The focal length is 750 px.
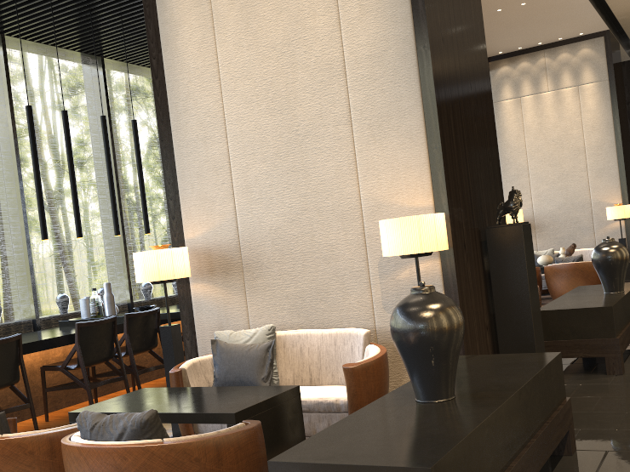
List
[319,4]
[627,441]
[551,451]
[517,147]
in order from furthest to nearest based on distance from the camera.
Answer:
[517,147] > [319,4] > [627,441] > [551,451]

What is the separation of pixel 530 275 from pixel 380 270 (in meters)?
0.99

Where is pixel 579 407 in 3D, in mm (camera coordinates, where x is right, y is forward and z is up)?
(1674, 4737, -1089)

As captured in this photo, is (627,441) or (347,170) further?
(347,170)

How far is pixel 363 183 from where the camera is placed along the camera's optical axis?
476 cm

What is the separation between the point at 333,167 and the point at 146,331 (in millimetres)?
2992

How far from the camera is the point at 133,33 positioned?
889 cm

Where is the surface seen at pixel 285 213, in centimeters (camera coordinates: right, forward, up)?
(-20, 505, 15)

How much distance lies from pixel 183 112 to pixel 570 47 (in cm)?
917

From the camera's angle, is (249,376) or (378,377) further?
(249,376)

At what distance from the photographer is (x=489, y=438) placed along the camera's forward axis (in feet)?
8.89

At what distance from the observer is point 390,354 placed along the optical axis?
15.5ft

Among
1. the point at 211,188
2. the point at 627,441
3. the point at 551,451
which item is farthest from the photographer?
the point at 211,188

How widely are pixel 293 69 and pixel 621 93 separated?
31.9 ft

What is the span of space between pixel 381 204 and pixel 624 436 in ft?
6.27

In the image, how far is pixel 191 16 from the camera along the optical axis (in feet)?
17.5

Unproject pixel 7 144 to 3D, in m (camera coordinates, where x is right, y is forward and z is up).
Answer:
(-3.40, 8.37, 1.01)

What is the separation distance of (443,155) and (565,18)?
7947mm

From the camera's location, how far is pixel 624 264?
642 cm

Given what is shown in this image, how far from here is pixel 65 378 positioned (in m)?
7.02

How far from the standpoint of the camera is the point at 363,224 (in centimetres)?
477

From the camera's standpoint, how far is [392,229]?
164 inches

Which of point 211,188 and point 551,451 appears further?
point 211,188
